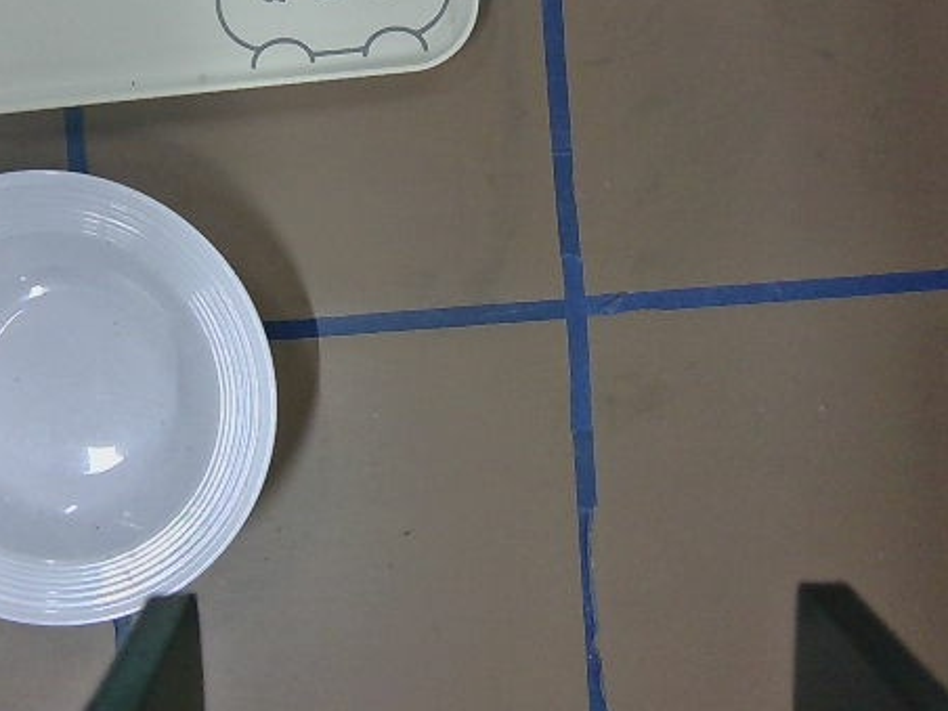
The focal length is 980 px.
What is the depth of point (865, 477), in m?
0.485
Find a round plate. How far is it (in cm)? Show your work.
Position in the image: (49, 389)
Endpoints: (51, 173), (51, 623)
Size in the image = 623 - 173 = 450 px
True size ≈ 22.1 cm
Distance from the camera = focal length * true size / size in the image = 980 * 22.1 / 450 = 48.1 cm
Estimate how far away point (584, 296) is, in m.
0.486
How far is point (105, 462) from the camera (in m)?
0.500
